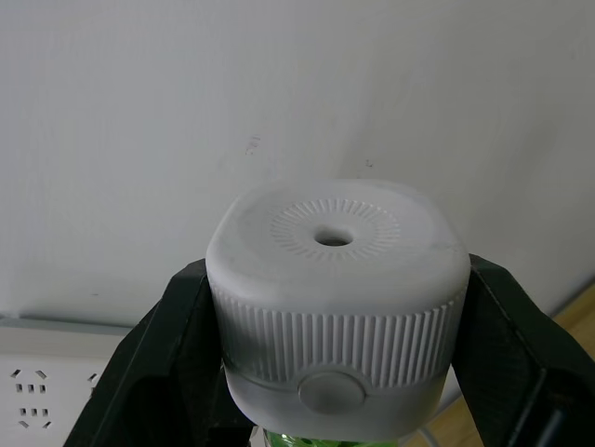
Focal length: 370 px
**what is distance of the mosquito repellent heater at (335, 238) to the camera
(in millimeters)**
Close to 89 mm.

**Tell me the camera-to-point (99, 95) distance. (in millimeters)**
I'd estimate 163 mm.

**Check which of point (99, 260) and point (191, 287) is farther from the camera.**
Point (99, 260) is farther.

